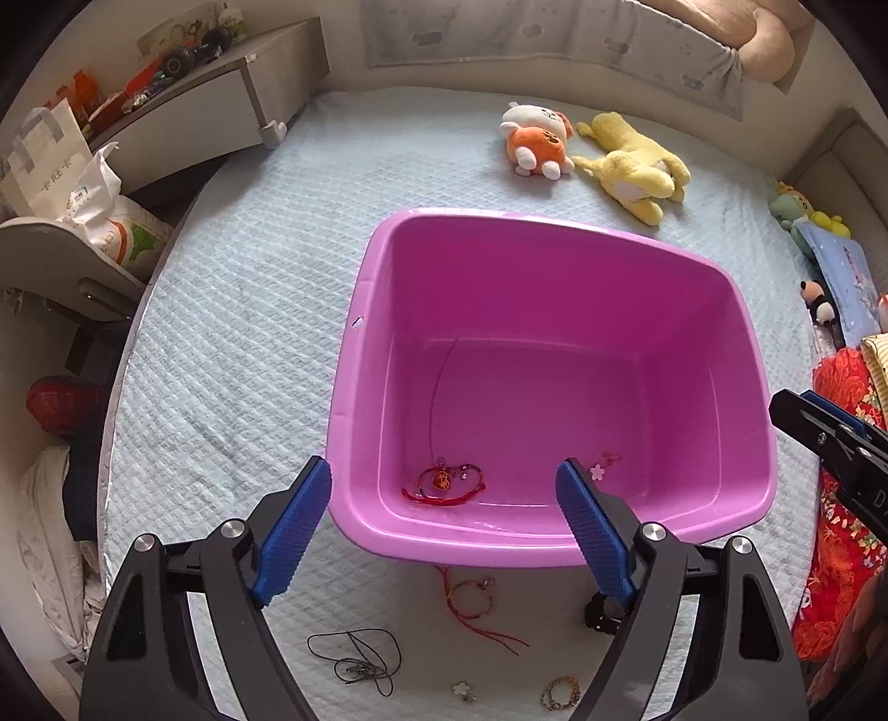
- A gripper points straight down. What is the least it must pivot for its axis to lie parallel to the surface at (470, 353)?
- 88 deg.
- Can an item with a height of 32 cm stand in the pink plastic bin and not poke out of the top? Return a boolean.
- False
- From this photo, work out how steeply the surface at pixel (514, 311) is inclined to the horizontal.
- 87 deg.
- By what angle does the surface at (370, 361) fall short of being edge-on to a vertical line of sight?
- 8 deg.
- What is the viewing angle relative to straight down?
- 22 deg.
